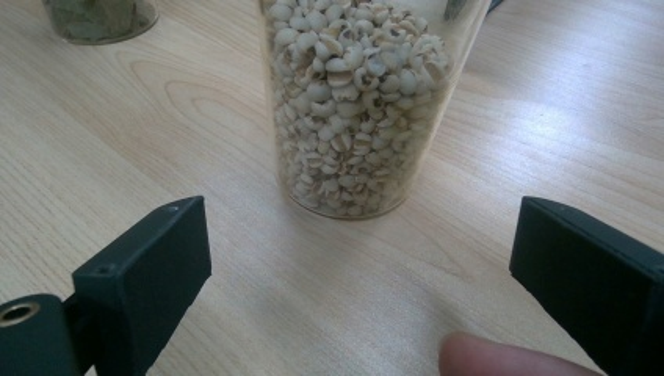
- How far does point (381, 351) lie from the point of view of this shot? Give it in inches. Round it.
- about 5 inches
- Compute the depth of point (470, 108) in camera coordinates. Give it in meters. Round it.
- about 0.21 meters
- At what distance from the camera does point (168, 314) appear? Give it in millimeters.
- about 72 millimeters
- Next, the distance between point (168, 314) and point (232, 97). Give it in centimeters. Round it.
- about 16 centimeters
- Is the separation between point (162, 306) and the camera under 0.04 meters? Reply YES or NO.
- NO
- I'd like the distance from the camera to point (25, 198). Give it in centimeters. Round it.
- about 16 centimeters
